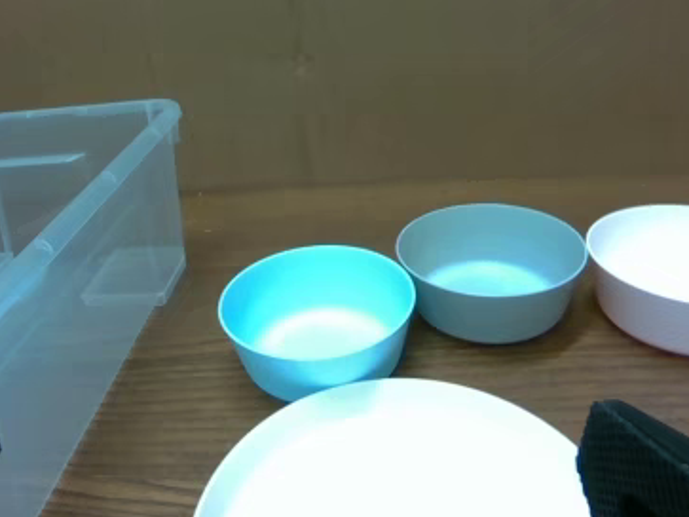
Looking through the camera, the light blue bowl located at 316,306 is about 44 centimetres away.
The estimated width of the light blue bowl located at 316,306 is 12 centimetres.
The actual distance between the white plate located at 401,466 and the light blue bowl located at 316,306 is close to 15 centimetres.
